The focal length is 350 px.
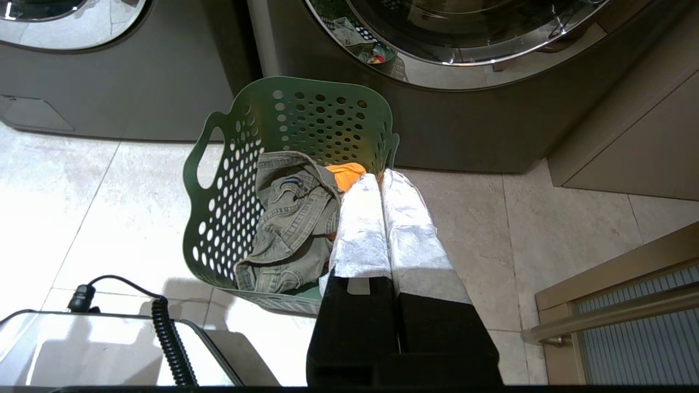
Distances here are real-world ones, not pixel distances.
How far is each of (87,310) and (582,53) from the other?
2.843 feet

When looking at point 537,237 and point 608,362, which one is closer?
point 608,362

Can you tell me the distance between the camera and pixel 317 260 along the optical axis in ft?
2.34

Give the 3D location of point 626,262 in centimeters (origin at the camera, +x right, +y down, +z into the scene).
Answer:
(41.8, 9.8, 53.0)

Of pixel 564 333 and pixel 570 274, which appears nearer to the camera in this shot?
pixel 564 333

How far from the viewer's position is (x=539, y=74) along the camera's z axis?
0.59 meters

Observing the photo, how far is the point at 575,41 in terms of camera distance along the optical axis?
1.724ft

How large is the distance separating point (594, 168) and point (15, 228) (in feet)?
4.36

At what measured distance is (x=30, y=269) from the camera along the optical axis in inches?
28.83

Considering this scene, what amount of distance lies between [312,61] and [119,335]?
1.734 ft

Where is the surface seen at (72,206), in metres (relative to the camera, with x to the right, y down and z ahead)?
(-0.663, 0.018, 0.806)

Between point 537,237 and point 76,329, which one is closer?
point 76,329

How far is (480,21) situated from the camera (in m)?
0.52

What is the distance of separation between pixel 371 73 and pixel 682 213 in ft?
3.16

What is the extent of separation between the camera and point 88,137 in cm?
89.6

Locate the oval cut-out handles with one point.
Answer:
(206, 158)

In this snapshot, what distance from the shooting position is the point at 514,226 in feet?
2.92

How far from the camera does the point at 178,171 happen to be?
875 mm
